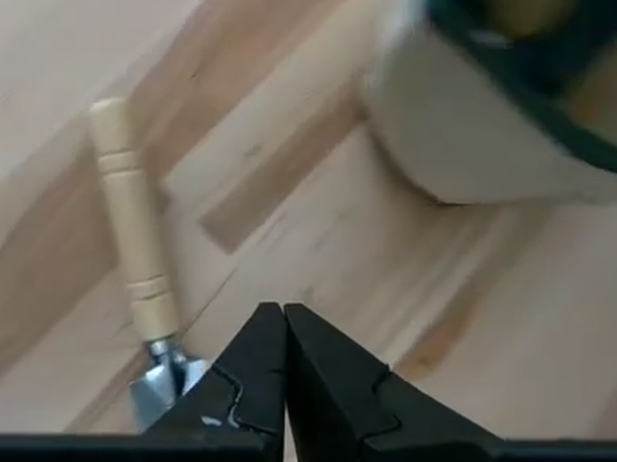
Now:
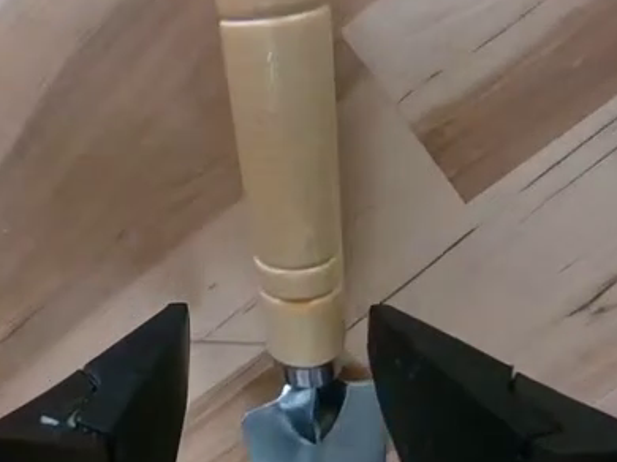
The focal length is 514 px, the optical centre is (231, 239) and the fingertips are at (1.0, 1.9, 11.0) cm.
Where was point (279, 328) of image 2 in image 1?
[141, 317]
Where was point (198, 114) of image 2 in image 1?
[90, 229]
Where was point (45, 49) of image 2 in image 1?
[17, 203]
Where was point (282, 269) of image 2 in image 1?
[138, 282]
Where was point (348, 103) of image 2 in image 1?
[162, 218]
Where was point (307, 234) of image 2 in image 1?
[149, 262]
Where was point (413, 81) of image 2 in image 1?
[194, 200]
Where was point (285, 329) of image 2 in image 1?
[145, 317]
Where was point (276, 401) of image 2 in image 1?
[148, 373]
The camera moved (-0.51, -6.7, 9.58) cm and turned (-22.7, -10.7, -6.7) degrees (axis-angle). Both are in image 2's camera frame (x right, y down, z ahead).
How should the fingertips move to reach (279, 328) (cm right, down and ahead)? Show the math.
Match in image 1: (141, 317)
Lens distortion: small
Without the rotation = (141, 317) rotated by (22.7, 10.7, 6.7) degrees = (242, 105)
Shift in y = 105 - 328 = -223 px
Pixels from centre = 105 - 239 = -134 px
Depth = (focal length * move down - pixels from centre * move ahead) / shift = (514 * (-6.7) - (-134) * 9.58) / (-223) = (-3443.8 - (-1283.72)) / (-223) = -2160.08 / (-223) = 9.7 cm
Right of the camera = (x - centre x) * depth / focal length = (279 - 231) * 9.7 / 514 = 0.9 cm
Down from the camera = (y - centre y) * depth / focal length = (328 - 239) * 9.7 / 514 = 1.7 cm
From the fingertips = (right, down, depth) - fingertips = (0.9, 1.7, 9.7) - (1.0, 1.9, 11.0) = (-0.1, -0.2, -1.3) cm
Is that point where the fingertips would close? yes
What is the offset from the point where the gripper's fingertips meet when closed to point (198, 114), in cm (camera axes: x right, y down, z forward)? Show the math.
Match in image 1: (90, 229)
Lens distortion: small
Without the rotation = (90, 229) rotated by (22.7, 10.7, 6.7) degrees = (197, 4)
Shift in y = 4 - 114 = -110 px
Pixels from centre = 4 - 239 = -235 px
Depth = (focal length * move down - pixels from centre * move ahead) / shift = (514 * (-6.7) - (-235) * 9.58) / (-110) = (-3443.8 - (-2251.3)) / (-110) = -1192.5 / (-110) = 10.8 cm
Right of the camera = (x - centre x) * depth / focal length = (198 - 231) * 10.8 / 514 = -0.7 cm
Down from the camera = (y - centre y) * depth / focal length = (114 - 239) * 10.8 / 514 = -2.6 cm
From the fingertips = (right, down, depth) - fingertips = (-0.7, -2.6, 10.8) - (1.0, 1.9, 11.0) = (-1.7, -4.5, -0.2) cm
Is that point where the fingertips would close? no
